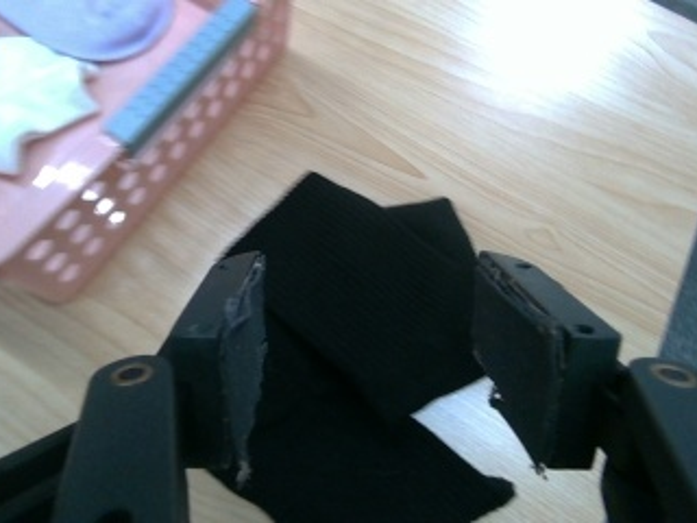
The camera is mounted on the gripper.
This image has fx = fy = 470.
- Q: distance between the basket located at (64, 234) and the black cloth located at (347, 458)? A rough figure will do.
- 153 millimetres.
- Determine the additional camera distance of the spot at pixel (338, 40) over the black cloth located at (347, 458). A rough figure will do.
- 77 millimetres.
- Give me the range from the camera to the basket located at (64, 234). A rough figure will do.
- 179 millimetres.
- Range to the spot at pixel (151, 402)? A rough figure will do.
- 61 millimetres.
